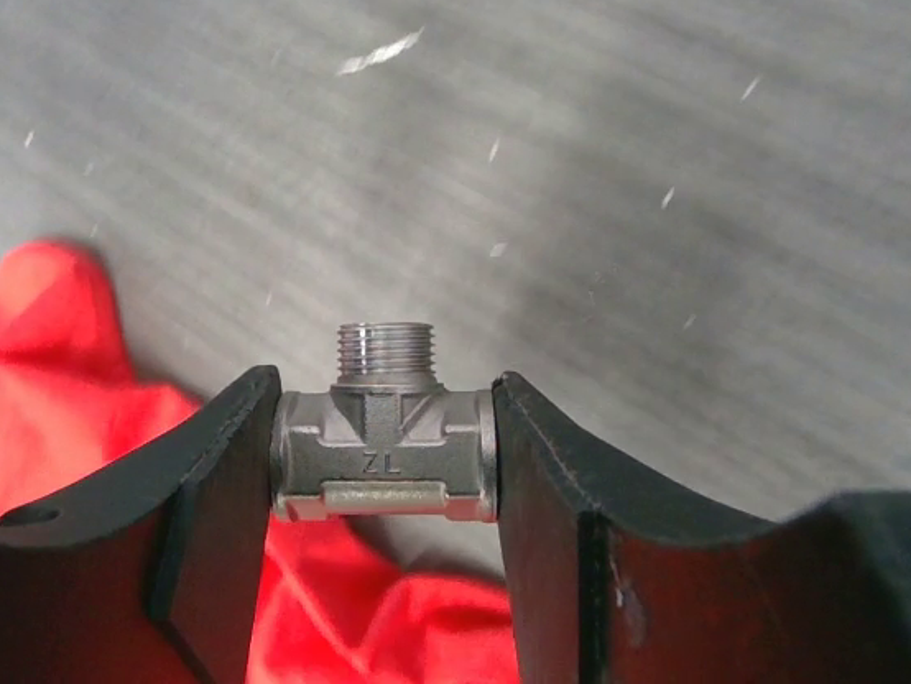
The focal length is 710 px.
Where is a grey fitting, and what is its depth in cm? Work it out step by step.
Position in the image: (382, 441)
Endpoints: (383, 324), (383, 513)
Span in the image = 513 - 324 = 189 px
True span ≈ 3.5 cm
Depth = focal length * true span / span in the image = 710 * 3.5 / 189 = 13.1 cm
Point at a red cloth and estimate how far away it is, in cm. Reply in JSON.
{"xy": [23, 370], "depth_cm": 23.6}
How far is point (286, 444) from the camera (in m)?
0.131
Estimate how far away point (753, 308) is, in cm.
15.1
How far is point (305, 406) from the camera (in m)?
0.134
